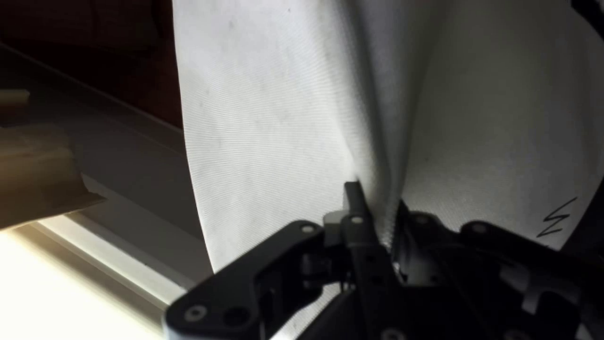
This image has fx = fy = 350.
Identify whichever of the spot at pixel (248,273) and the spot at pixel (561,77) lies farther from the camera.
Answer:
The spot at pixel (561,77).
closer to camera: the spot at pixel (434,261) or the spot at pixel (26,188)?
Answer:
The spot at pixel (434,261).
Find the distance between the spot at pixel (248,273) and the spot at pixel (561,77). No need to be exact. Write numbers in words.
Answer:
Twenty centimetres.
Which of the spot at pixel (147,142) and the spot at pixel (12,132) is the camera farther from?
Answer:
The spot at pixel (147,142).
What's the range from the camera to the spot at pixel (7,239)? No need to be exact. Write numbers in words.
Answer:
Fifty-eight centimetres.
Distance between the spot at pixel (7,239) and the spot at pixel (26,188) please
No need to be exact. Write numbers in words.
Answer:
Nine centimetres.
